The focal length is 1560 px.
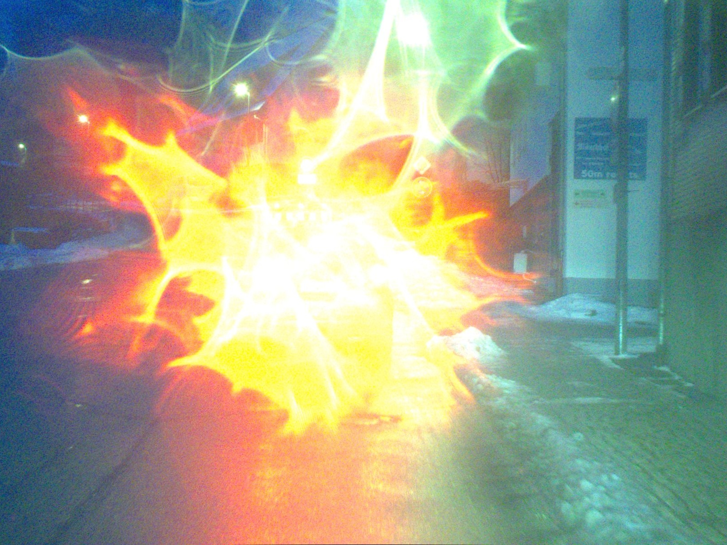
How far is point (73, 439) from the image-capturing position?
38.5 ft

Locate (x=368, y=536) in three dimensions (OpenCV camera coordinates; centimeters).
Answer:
(3, 137, 817)

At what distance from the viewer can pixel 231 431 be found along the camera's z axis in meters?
12.3

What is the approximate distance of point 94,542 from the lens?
800cm

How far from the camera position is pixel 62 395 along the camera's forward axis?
14.7 m

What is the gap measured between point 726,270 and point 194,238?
6.27 metres

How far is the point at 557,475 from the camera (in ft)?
32.3

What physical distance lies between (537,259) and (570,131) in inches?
154

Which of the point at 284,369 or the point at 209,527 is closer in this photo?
the point at 209,527

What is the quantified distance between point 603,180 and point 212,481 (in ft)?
57.5

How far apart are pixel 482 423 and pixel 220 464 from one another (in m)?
3.15

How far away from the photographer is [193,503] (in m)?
9.06

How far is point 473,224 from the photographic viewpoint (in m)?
38.0

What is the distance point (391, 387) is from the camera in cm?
1512

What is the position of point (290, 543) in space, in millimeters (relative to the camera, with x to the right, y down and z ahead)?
(-373, 1380, 7988)

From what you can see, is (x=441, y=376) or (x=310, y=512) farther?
(x=441, y=376)

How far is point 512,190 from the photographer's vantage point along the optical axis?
1730 inches

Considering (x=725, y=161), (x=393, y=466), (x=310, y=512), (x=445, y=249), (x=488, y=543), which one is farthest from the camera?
(x=445, y=249)

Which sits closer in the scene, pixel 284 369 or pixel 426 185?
pixel 284 369

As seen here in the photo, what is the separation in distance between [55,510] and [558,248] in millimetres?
23983

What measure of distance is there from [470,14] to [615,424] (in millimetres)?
41899

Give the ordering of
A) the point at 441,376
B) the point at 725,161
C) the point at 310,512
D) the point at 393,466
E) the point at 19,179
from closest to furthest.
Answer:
the point at 310,512, the point at 393,466, the point at 725,161, the point at 441,376, the point at 19,179

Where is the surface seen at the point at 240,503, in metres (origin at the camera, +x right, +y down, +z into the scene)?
(-0.73, 1.37, 9.27)
